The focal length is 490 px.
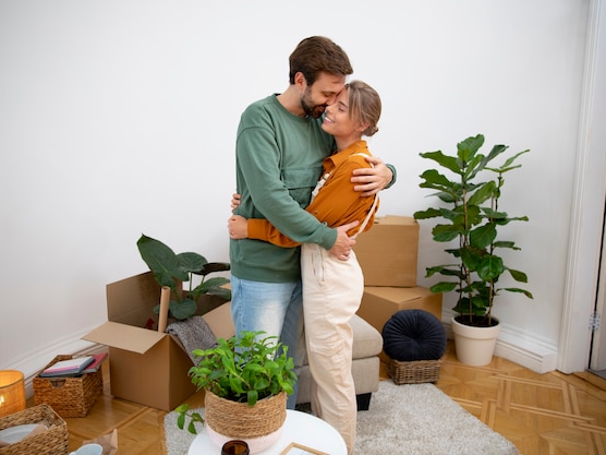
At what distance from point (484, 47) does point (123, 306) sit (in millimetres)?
2652

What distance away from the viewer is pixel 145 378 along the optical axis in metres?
2.37

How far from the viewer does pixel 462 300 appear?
3017mm

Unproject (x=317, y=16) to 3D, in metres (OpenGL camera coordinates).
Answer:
(0.10, 1.37, -3.17)

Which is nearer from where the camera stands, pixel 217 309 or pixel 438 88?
pixel 217 309

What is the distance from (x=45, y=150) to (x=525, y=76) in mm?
2760

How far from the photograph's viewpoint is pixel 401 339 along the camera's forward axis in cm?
262

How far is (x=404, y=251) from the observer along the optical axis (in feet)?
9.78

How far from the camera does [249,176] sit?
1450 mm

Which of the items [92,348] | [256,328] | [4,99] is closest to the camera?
[256,328]

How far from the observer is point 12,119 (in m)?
2.34

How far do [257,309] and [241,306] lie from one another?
6cm

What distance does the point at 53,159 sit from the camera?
2556 millimetres

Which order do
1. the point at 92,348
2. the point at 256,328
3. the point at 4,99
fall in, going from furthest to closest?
the point at 92,348 > the point at 4,99 > the point at 256,328

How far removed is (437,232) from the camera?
2.90 metres

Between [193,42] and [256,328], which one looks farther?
[193,42]

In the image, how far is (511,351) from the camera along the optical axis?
301 centimetres

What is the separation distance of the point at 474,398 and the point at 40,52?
2829mm

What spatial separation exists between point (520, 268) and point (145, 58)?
8.55 ft

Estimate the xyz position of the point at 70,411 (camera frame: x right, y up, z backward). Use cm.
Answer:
(-109, -86, -227)

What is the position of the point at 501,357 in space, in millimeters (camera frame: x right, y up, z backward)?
(1253, -817, -3069)

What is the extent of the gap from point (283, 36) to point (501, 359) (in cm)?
247

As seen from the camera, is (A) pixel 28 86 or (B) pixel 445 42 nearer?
(A) pixel 28 86
